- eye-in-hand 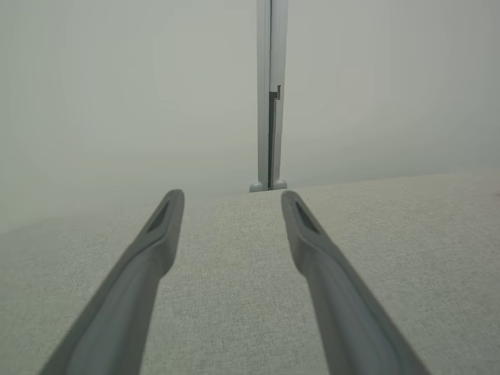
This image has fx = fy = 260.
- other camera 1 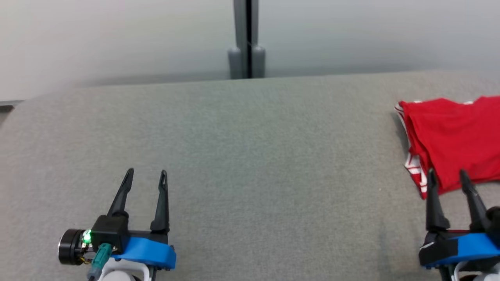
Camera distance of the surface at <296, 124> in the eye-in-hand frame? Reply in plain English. It's 26.7 inches away.
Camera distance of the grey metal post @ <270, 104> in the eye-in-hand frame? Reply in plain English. About 25.8 inches.
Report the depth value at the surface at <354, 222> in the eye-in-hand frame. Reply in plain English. About 13.5 inches from the camera.
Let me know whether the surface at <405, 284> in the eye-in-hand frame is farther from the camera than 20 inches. nope
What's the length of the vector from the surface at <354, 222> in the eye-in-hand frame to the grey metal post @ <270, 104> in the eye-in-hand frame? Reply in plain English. Best guess: 16.5 inches.
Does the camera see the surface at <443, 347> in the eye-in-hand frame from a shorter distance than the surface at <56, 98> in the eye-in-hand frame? yep
